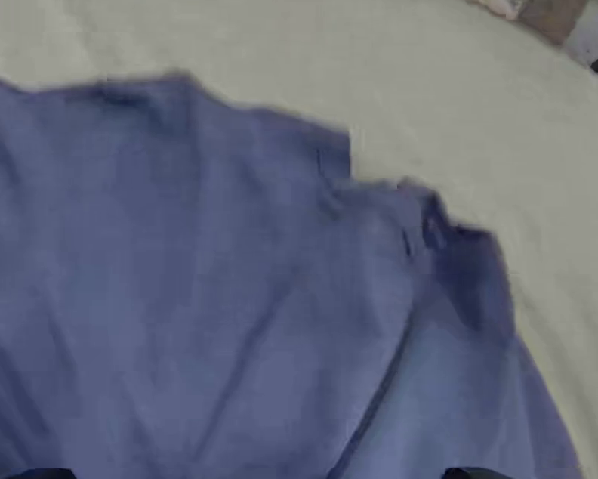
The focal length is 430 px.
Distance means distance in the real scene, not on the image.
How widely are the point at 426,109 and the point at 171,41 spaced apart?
20.4 centimetres

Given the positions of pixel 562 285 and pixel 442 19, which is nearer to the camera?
pixel 562 285

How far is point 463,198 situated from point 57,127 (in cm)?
24.5

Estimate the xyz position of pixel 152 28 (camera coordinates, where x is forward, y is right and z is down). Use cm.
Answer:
(29.7, -10.9, -16.6)

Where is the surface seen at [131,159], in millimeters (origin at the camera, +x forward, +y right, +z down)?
(187, -77, -38)

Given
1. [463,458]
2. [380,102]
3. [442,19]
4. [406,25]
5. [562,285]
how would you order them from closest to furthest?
1. [463,458]
2. [562,285]
3. [380,102]
4. [406,25]
5. [442,19]

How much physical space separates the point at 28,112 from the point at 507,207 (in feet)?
1.00

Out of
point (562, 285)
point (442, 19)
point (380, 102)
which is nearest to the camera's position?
point (562, 285)

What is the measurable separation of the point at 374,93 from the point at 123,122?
199 mm

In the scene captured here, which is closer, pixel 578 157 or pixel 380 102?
pixel 380 102

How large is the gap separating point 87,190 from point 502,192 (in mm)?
271

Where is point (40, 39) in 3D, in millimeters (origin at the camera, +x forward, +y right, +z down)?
(257, -184, -152)

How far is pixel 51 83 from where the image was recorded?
23.1 centimetres

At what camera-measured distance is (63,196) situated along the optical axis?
16.6 cm

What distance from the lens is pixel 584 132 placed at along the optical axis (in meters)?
0.46

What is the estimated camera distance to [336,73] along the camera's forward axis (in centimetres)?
32.5

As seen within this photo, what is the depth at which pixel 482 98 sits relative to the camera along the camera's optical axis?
15.49 inches

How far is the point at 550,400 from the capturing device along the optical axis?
0.19 metres

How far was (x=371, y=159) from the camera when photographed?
267mm

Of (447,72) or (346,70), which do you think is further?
(447,72)

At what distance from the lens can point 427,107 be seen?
33.8 centimetres

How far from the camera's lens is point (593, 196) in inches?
13.98

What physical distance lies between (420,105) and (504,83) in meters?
0.20
